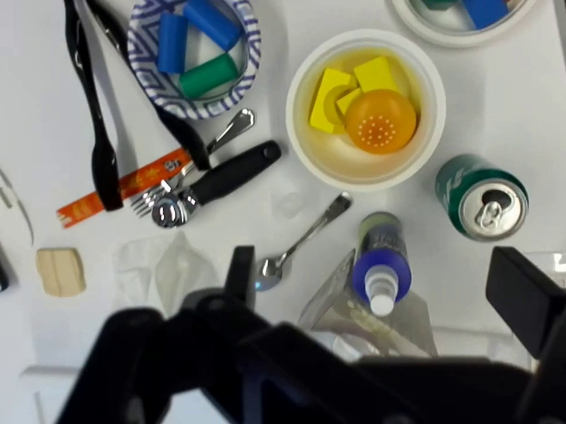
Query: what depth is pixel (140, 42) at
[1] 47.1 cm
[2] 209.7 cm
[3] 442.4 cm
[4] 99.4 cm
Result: 1
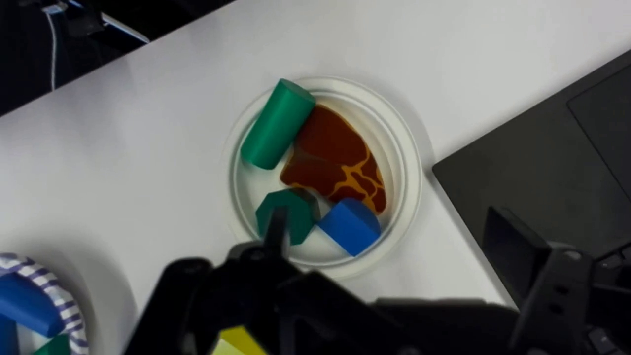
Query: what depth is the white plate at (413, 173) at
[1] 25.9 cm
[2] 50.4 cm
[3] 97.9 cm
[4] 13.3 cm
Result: 1
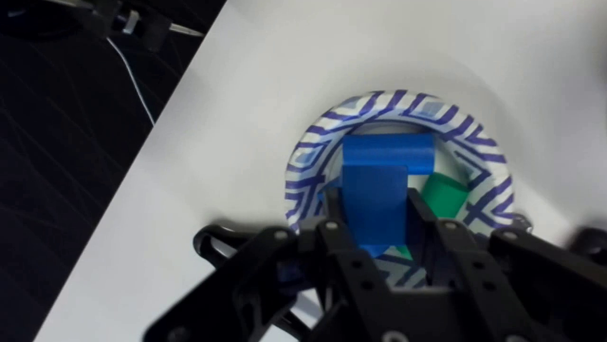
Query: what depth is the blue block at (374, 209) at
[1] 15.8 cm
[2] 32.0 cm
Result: 1
